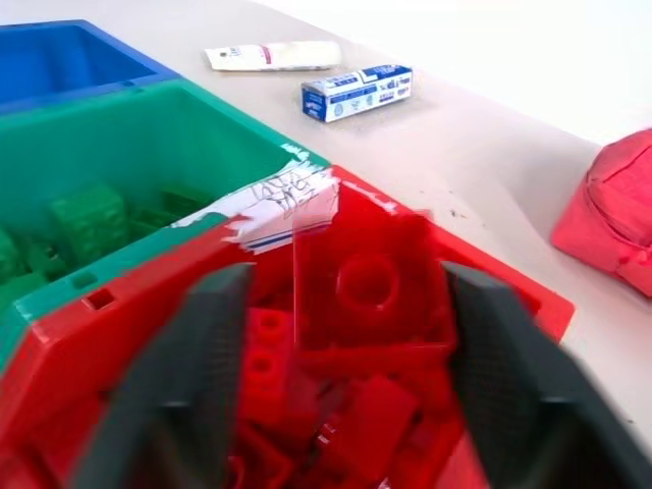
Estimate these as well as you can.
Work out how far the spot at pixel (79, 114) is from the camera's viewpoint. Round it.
20 centimetres
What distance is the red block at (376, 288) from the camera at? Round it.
10 centimetres
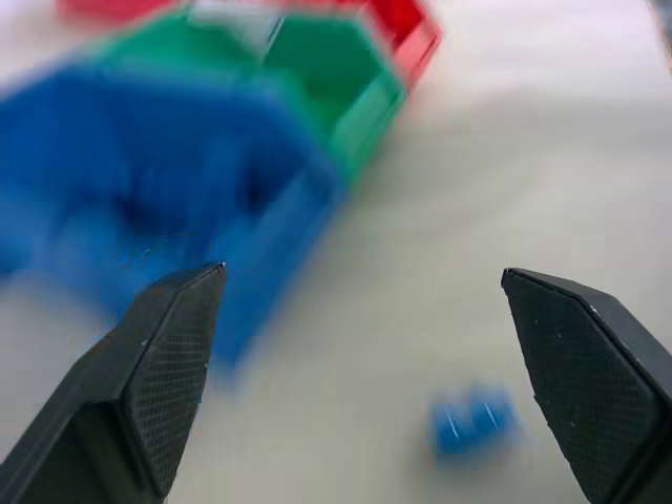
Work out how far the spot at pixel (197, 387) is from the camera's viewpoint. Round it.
8 centimetres
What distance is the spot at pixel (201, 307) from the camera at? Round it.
8 centimetres
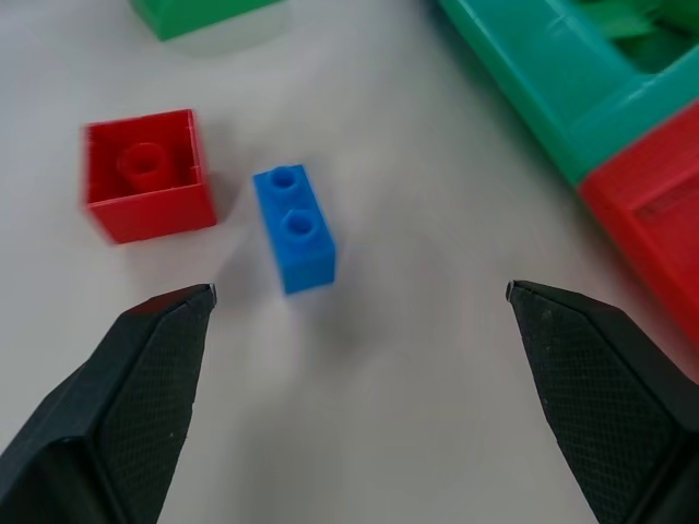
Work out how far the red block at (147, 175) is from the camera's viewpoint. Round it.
12 centimetres
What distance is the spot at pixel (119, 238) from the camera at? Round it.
13 centimetres
